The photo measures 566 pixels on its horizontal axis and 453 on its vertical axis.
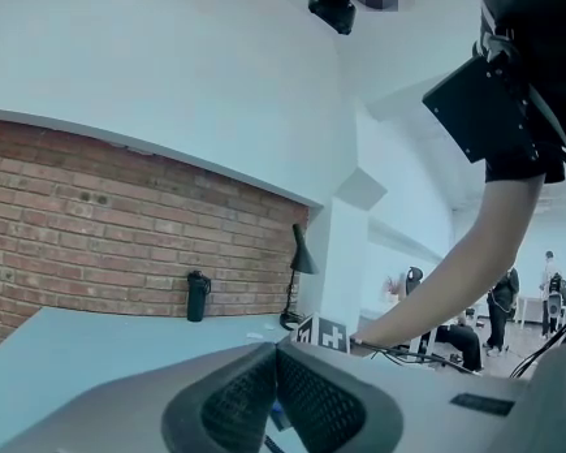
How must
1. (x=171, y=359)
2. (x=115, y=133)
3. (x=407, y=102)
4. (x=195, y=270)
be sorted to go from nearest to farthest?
(x=171, y=359) → (x=115, y=133) → (x=195, y=270) → (x=407, y=102)

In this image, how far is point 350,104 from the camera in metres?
1.184

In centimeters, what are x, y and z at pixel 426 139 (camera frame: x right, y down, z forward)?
(204.1, -127.5, 237.8)

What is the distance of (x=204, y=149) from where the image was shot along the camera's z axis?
0.733m

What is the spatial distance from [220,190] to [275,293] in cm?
63.2

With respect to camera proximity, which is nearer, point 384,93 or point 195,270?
point 195,270

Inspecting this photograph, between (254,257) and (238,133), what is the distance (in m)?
0.604

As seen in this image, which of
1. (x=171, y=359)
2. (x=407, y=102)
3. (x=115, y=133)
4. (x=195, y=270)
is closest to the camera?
(x=171, y=359)

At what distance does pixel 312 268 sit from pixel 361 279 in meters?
0.510

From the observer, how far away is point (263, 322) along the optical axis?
88.0cm

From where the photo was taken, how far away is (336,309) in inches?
41.68

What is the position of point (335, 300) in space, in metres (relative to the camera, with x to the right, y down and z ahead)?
(0.300, 0.418, 1.055)

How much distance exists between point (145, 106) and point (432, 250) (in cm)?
335.9

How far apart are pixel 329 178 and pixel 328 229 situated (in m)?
0.320

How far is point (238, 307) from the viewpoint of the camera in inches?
36.48

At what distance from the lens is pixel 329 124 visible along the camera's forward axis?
48.91 inches

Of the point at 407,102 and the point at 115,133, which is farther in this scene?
the point at 407,102

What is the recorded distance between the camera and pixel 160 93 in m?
0.623

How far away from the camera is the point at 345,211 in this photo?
46.26 inches

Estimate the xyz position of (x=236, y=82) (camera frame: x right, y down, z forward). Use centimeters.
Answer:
(-22.0, -69.8, 83.0)

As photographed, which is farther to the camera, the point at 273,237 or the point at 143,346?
the point at 273,237

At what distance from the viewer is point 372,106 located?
1.217 meters

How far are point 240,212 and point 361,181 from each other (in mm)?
714
